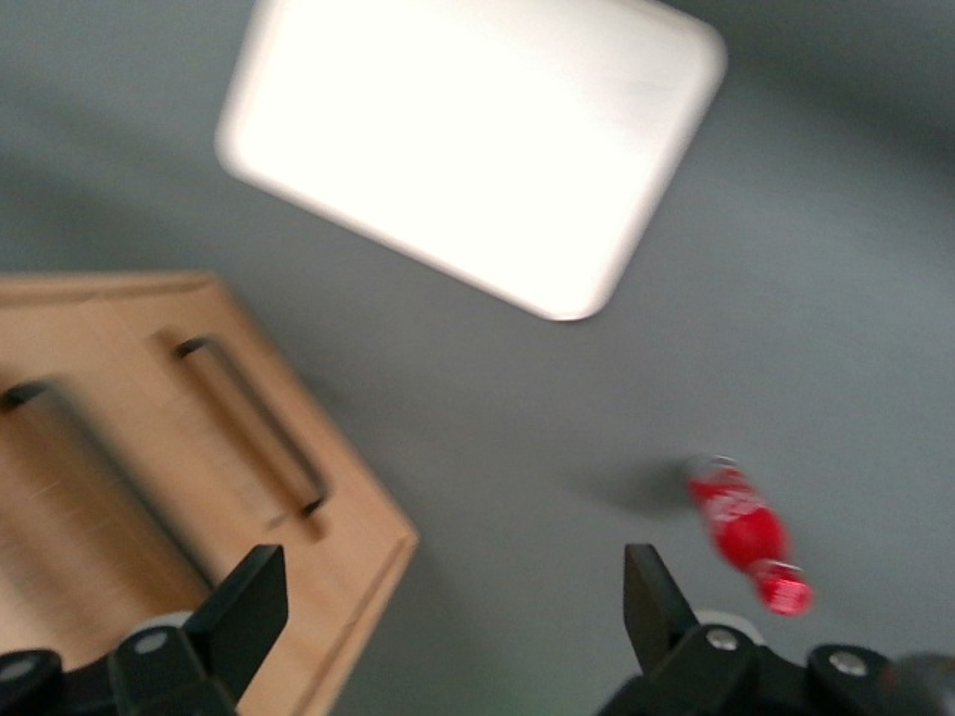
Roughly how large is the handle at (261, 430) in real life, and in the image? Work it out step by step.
True span ≈ 16.9 cm
Endpoints: (190, 339), (319, 505)
Span in the image = √((319 − 190)² + (505 − 339)²) = 210 px
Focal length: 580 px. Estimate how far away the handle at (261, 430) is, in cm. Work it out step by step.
Distance = focal length × true span ÷ span in the image = 580 × 16.9 ÷ 210 = 46.7 cm
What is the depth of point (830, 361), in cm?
51.1
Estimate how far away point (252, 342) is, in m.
0.549
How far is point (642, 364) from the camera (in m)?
0.533
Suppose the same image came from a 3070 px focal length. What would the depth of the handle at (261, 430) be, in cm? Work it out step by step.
Distance = focal length × true span ÷ span in the image = 3070 × 16.9 ÷ 210 = 247.1 cm
